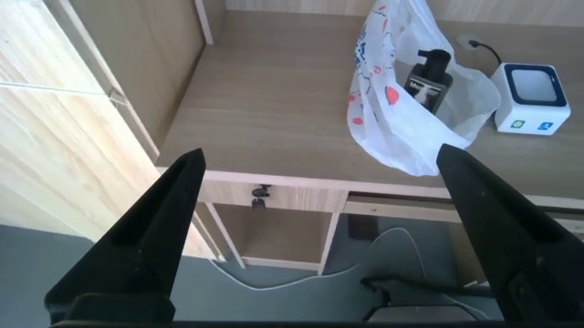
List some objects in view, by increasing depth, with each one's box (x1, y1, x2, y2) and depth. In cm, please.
1. black pump bottle: [404, 49, 453, 114]; 44.3 cm
2. white plastic bag: [348, 0, 500, 176]; 45.4 cm
3. white cube device: [491, 63, 570, 135]; 47.6 cm

